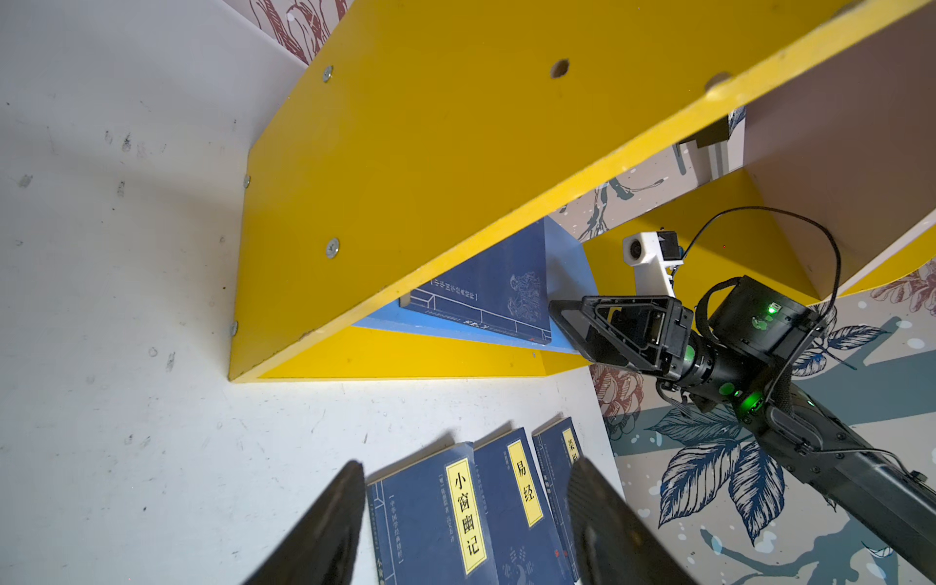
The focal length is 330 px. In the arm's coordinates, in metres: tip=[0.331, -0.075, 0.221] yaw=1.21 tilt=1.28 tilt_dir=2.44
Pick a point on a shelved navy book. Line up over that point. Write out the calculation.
Shelved navy book: pixel (489, 293)
Where the gripper would land: (203, 522)
Offset right in the image ≈ 0.088 m
Offset up in the image ≈ 0.135 m
Image right, in the arm's axes = (cos(yaw), sin(yaw)) = (cos(1.21), sin(1.21)) = (0.353, 0.936)
Image up, in the arm's axes = (-sin(yaw), cos(yaw)) = (-0.936, 0.353)
Move = offset right × image right + offset up × image up = 0.088 × (0.353, 0.936) + 0.135 × (-0.936, 0.353) = (-0.095, 0.130) m
Goal = tip + move = (0.331, -0.075) + (-0.095, 0.130) = (0.236, 0.055) m
Length of the move = √((-0.095)² + 0.130²) = 0.161 m
Lined up before moving (within 0.02 m)? 0.161 ≥ 0.02, so no
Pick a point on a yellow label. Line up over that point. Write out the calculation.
Yellow label: pixel (518, 458)
Where the gripper would land: (203, 522)
Offset right in the image ≈ 0.339 m
Offset up in the image ≈ 0.084 m
Image right, in the arm's axes = (cos(yaw), sin(yaw)) = (cos(1.21), sin(1.21)) = (0.353, 0.936)
Image up, in the arm's axes = (-sin(yaw), cos(yaw)) = (-0.936, 0.353)
Move = offset right × image right + offset up × image up = 0.339 × (0.353, 0.936) + 0.084 × (-0.936, 0.353) = (0.041, 0.347) m
Goal = tip + move = (0.331, -0.075) + (0.041, 0.347) = (0.372, 0.272) m
Length of the move = √(0.041² + 0.347²) = 0.349 m
Lined up before moving (within 0.02 m)? 0.349 ≥ 0.02, so no
